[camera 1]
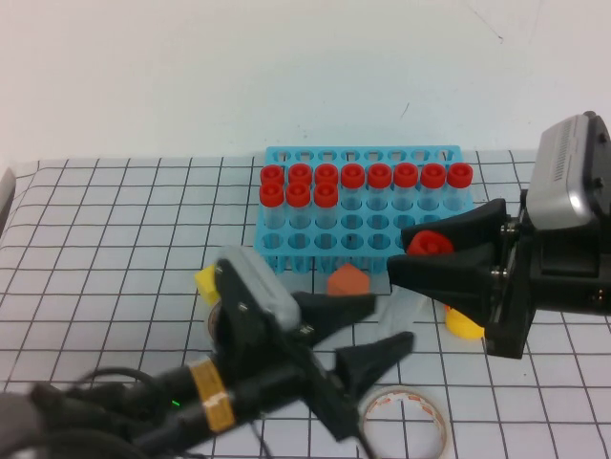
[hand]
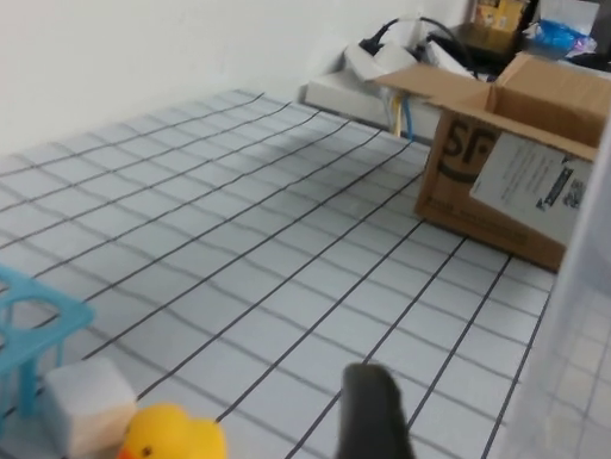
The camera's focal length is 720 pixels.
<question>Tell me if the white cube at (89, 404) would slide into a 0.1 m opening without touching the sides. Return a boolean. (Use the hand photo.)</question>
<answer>true</answer>
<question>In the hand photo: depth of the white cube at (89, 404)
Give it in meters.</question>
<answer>0.316</answer>
